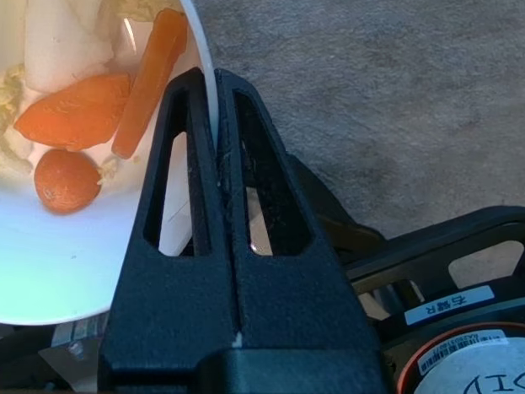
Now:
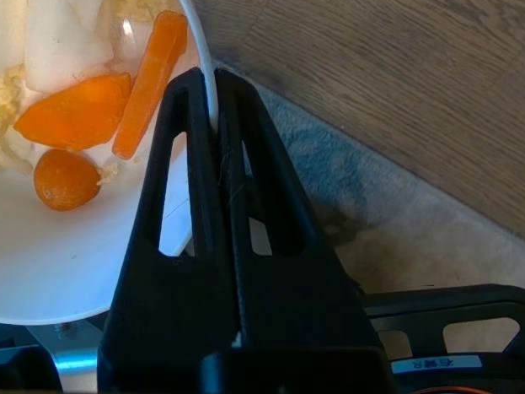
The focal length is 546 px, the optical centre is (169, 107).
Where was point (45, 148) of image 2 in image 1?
moved
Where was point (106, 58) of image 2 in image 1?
moved
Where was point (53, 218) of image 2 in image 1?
moved
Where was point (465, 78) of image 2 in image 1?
out of view
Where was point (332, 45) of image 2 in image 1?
out of view
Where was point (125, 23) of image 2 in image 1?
moved
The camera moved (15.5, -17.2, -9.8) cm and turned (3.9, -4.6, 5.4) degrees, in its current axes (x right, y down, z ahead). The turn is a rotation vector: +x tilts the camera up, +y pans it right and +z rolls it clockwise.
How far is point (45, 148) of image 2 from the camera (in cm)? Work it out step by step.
Same point in image 1: it moved, so can't triangulate
Depth by eye ~ 17.2 cm
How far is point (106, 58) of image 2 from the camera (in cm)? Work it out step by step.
Same point in image 1: it moved, so can't triangulate
Depth by eye ~ 15.6 cm
